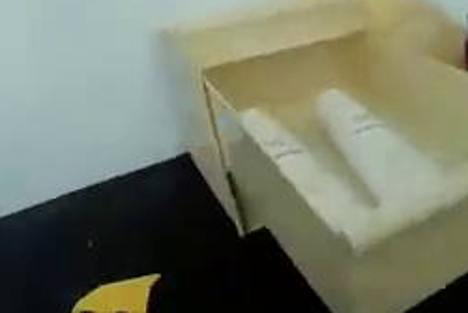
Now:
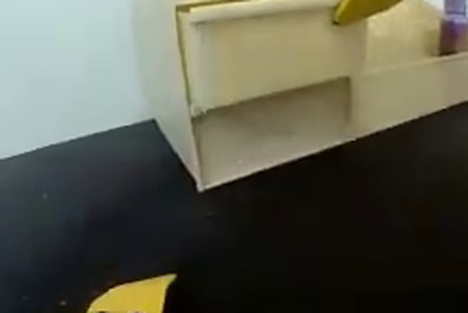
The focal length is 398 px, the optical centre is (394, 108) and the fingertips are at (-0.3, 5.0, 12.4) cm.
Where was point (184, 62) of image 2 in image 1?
[212, 120]
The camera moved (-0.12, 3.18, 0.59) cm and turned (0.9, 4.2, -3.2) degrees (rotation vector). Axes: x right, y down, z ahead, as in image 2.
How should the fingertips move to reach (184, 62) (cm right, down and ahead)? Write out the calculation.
Match in image 1: (212, 120)
Lens distortion: too large to triangulate
Estimated depth ≈ 21.3 cm
Right of the camera ≈ -12.6 cm
Down from the camera ≈ -2.7 cm
Offset = (right, down, depth) - fingertips = (-12.6, -2.7, 21.3) - (-0.3, 5.0, 12.4) = (-12.3, -7.7, 8.9) cm
Would closing now pinch that exact spot? no
